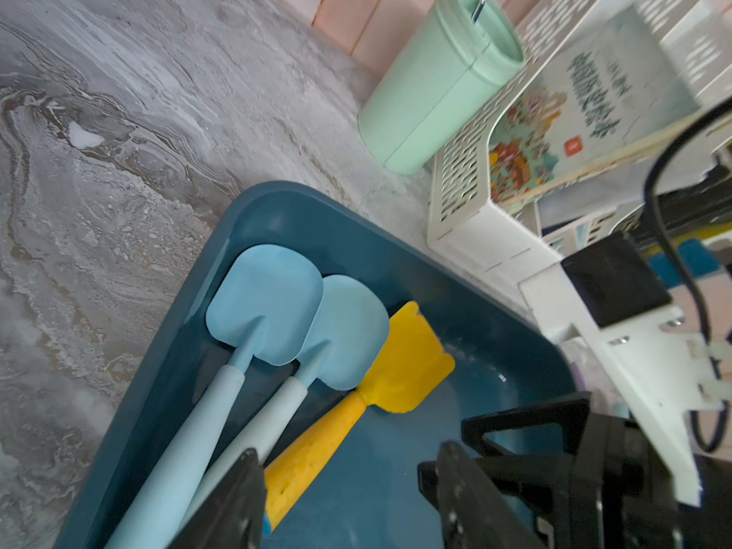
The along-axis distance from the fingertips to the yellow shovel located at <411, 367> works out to 5.8 in.
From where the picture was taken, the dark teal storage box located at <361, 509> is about 8.9 in away.
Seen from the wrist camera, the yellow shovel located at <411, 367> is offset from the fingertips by 2.0 in to the right.
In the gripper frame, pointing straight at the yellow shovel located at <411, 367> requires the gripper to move down.
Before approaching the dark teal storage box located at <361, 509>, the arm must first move 0.3 in to the right and 6.0 in down.
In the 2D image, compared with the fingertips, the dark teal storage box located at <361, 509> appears lower.
